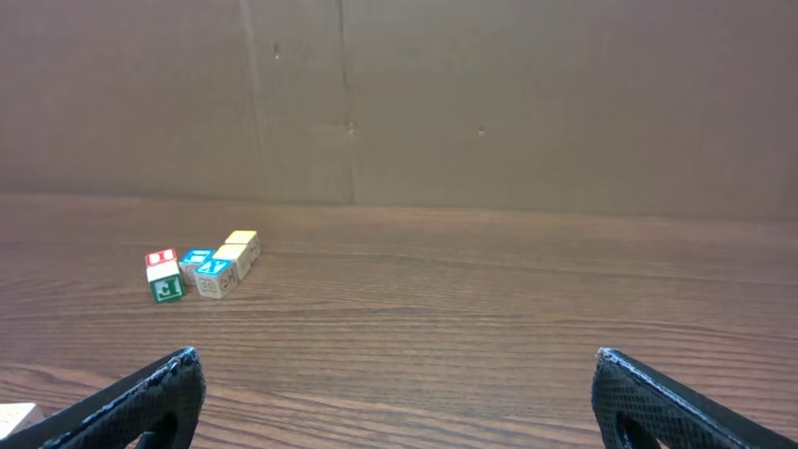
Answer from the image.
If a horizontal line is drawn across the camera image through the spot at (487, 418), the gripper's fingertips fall above it.
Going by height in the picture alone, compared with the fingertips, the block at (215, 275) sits higher.
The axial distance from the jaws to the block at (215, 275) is 28.7 cm.
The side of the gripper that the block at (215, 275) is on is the left.
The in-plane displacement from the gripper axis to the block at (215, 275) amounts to 19.0 cm left and 15.3 cm down.
